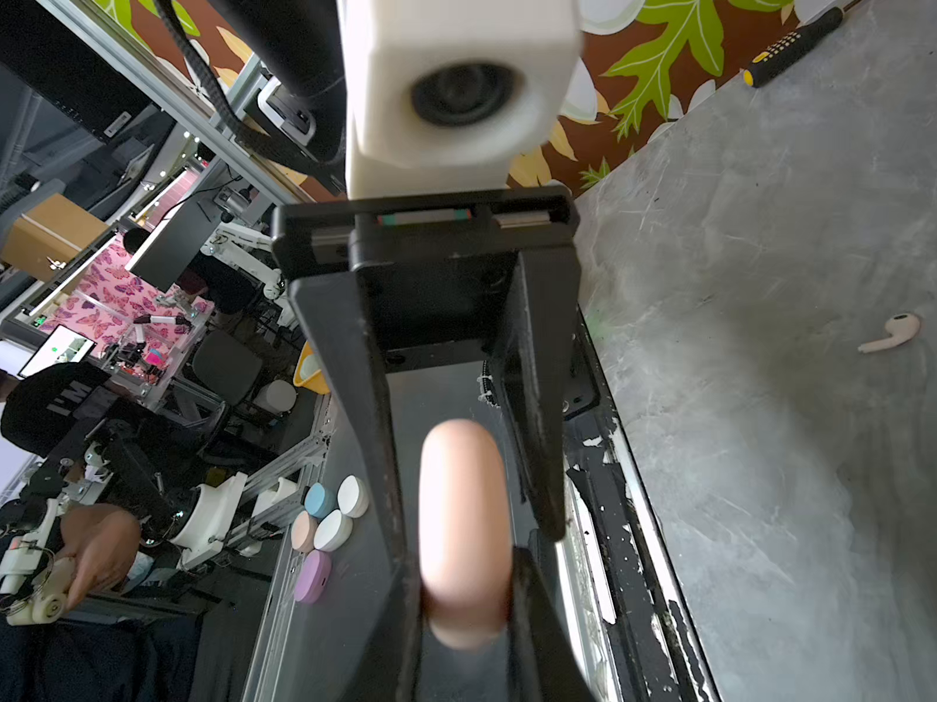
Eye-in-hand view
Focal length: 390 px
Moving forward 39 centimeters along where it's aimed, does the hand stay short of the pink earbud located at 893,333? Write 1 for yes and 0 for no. 0
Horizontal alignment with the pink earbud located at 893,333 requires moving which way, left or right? Right
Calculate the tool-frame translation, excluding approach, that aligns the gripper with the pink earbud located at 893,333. 29.3 centimeters right; 2.1 centimeters down
